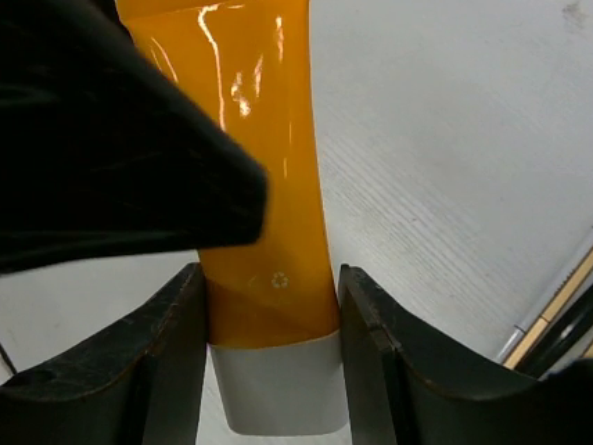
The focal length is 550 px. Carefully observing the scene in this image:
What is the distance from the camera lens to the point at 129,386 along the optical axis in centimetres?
7.2

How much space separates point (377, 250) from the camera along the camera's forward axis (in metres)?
0.342

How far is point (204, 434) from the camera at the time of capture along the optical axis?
337 millimetres

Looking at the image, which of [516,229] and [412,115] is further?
[412,115]

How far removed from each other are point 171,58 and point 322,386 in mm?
88

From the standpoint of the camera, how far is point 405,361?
0.268ft

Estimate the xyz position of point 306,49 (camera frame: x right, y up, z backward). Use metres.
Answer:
(0.002, 0.040, -0.125)

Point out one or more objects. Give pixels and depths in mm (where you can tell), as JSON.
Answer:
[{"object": "orange tube", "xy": [251, 147]}, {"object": "grey cap", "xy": [276, 383], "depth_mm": 138}]

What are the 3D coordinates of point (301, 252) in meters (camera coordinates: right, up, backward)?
(0.001, -0.007, -0.132)

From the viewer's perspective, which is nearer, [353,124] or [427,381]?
[427,381]

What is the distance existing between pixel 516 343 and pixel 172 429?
262mm

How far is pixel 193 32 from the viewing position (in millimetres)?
125

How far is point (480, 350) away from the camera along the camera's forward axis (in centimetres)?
31.9

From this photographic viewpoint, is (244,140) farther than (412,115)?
No

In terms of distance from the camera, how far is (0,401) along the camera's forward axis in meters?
0.042

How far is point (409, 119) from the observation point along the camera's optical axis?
0.356 meters

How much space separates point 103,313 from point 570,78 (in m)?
0.339

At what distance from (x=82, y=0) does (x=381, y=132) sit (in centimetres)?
30.9
